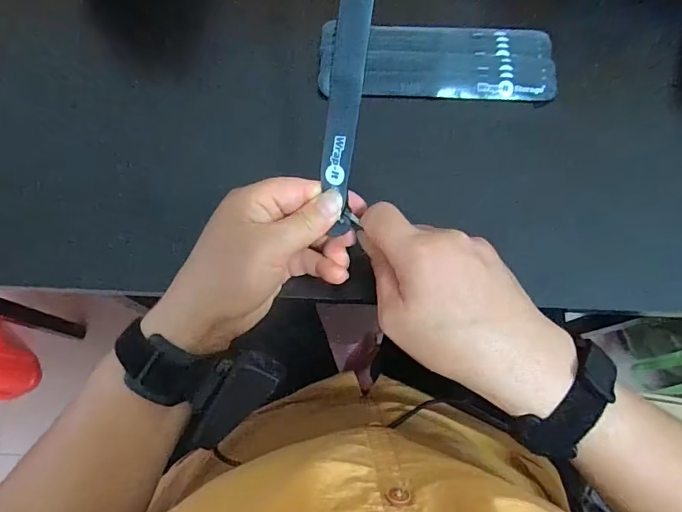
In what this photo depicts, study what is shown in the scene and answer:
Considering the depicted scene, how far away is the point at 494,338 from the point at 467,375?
2.6 cm

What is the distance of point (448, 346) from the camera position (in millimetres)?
252

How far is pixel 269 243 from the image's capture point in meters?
0.274

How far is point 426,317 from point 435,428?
0.464ft

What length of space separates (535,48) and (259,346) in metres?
0.393

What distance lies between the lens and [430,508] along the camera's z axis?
23.0 cm

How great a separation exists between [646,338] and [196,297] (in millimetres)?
984

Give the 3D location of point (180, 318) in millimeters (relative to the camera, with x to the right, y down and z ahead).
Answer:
(-94, 37, 268)

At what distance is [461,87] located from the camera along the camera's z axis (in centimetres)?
39.1

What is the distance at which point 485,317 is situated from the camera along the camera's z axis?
0.250 m

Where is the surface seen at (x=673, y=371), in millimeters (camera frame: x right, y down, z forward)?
(627, 217, 862)

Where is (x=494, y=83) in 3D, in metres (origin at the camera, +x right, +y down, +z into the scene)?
(0.131, -0.147, 0.390)

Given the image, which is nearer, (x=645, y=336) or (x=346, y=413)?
(x=346, y=413)

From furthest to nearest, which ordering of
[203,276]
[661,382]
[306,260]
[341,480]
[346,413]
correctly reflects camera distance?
[661,382]
[346,413]
[306,260]
[203,276]
[341,480]

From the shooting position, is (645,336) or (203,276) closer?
(203,276)

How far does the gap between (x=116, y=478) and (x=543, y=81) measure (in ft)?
1.425

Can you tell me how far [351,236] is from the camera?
0.305 m

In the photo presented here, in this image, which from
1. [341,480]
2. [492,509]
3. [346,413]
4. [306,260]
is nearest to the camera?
[492,509]

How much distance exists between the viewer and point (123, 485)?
0.917 ft

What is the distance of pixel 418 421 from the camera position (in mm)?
361

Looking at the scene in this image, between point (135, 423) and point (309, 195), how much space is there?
0.180 meters

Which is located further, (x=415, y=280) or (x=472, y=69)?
(x=472, y=69)

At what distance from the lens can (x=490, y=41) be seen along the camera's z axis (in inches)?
15.84
